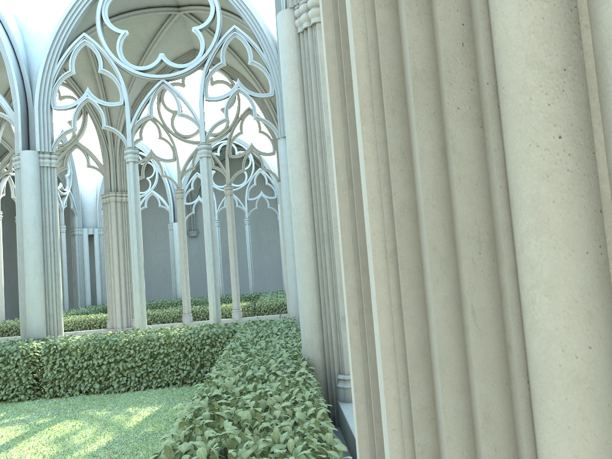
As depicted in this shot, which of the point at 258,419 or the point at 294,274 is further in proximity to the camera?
the point at 294,274

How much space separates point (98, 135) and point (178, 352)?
26.6ft

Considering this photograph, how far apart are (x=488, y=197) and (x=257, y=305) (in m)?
13.5

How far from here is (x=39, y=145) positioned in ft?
29.8

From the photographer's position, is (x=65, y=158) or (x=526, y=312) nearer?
(x=526, y=312)

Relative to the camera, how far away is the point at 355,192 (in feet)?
4.27

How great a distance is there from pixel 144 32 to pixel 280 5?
488cm

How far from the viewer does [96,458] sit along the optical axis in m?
5.00

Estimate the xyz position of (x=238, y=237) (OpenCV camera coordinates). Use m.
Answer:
(-3.40, 0.40, 26.53)

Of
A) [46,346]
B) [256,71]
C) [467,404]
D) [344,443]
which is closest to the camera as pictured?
[467,404]

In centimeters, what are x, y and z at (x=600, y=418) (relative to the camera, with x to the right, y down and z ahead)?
(39, 25, 70)

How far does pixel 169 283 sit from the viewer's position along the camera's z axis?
85.9ft

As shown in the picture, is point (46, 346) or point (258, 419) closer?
point (258, 419)

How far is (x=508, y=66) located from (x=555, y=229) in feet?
0.81

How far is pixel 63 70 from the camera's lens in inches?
508

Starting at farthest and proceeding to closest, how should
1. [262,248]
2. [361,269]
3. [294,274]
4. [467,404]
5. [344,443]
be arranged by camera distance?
1. [262,248]
2. [294,274]
3. [344,443]
4. [361,269]
5. [467,404]

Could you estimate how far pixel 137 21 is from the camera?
481 inches

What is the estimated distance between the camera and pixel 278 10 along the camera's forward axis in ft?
29.9

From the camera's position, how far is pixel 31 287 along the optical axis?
8.77 m

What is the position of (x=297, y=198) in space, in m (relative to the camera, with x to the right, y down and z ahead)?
(-0.07, -0.28, 4.71)

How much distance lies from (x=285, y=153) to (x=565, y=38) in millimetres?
8740

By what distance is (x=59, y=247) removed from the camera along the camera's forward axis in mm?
9184

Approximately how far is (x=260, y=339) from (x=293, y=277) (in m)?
2.70
